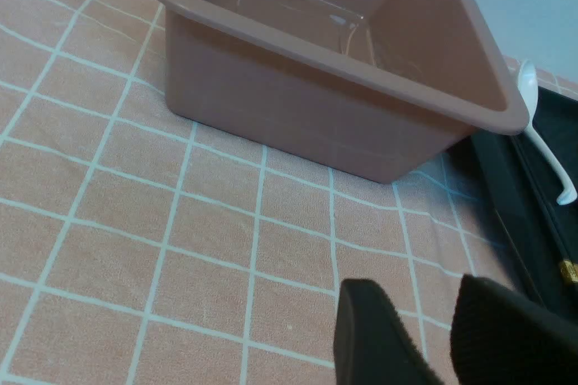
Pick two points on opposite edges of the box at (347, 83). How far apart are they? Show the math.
True span ≈ 20.7 cm
Endpoints: (166, 83), (515, 83)
Apparent span = 515 - 166 = 349 px
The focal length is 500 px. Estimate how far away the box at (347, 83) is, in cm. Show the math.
Depth = focal length * true span / apparent span = 500 * 20.7 / 349 = 29.7 cm
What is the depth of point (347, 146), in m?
0.308
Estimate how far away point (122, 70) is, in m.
0.327
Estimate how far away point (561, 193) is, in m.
0.401
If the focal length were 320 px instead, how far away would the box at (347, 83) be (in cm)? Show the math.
Depth = focal length * true span / apparent span = 320 * 20.7 / 349 = 19.0 cm
